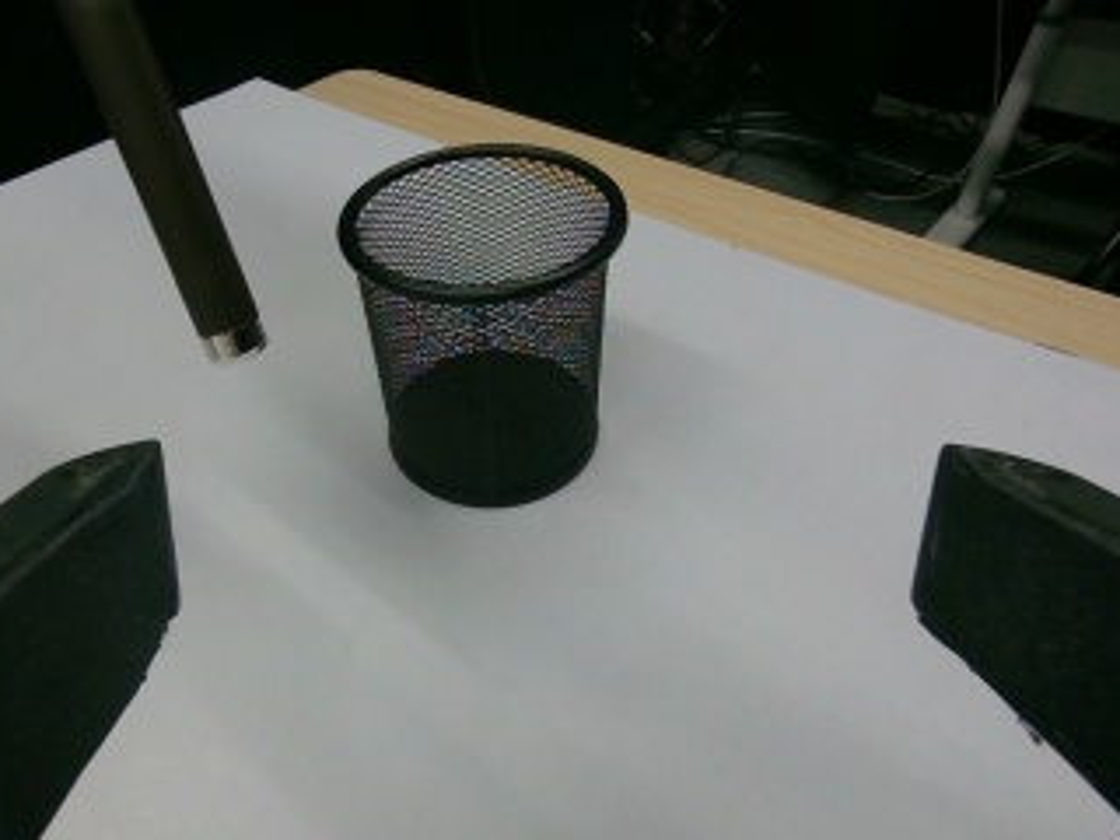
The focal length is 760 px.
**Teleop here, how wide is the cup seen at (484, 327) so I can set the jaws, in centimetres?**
7.5 cm

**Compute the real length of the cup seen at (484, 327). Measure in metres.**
0.127 m

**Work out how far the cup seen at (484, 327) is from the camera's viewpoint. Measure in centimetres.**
21.9 cm

